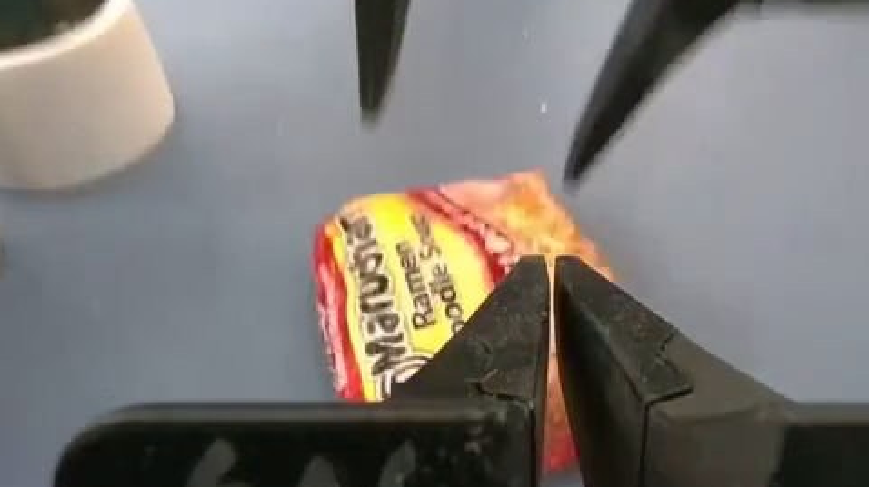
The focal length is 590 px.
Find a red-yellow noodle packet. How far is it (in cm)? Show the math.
Pixel: (417, 248)
Endpoints: (320, 325), (555, 199)
Apparent span = sqrt((555 - 320)^2 + (325 - 199)^2) = 267 px
Physical span ≈ 10.5 cm
Depth = focal length * physical span / apparent span = 590 * 10.5 / 267 = 23.2 cm
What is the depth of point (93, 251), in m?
0.26
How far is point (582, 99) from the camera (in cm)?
36.9
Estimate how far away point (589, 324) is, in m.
0.08
